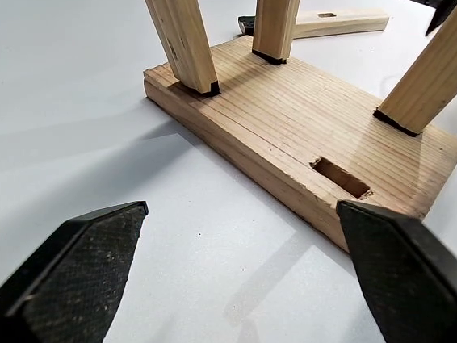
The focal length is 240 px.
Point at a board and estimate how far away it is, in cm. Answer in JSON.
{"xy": [291, 118], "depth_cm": 19.5}
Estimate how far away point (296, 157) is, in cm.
16.8
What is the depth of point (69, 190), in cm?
16.5
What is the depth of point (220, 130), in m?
0.184
